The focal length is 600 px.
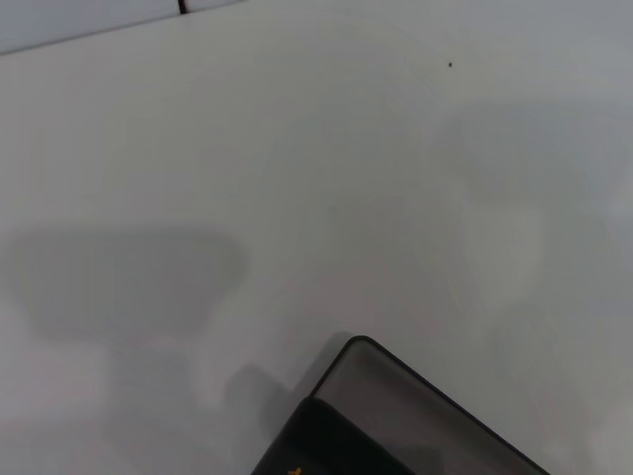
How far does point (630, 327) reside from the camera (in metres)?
0.28

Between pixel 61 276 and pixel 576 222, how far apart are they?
9.67 inches

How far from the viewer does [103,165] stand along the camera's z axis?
0.957 feet

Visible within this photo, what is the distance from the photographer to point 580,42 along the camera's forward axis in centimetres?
33.6

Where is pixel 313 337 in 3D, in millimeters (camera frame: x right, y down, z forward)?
(1, 44, 272)

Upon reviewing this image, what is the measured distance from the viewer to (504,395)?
0.27m

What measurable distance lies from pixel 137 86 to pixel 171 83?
0.02 metres

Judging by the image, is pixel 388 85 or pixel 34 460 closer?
pixel 34 460

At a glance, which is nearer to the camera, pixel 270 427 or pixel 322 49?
pixel 270 427

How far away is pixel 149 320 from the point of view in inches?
10.61

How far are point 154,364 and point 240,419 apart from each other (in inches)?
1.74

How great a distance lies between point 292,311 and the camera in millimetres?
275

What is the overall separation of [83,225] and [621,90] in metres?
0.29

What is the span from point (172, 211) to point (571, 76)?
22.3 centimetres

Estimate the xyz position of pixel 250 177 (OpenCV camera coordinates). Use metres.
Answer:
(-0.029, -0.031, 0.295)

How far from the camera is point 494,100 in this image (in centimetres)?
31.9

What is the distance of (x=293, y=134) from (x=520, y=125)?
0.12 meters

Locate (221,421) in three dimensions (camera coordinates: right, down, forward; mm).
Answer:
(-38, 77, 258)

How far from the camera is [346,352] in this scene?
10.24 inches

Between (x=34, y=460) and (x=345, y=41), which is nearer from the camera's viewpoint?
(x=34, y=460)

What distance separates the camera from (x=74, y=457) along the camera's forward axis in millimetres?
250
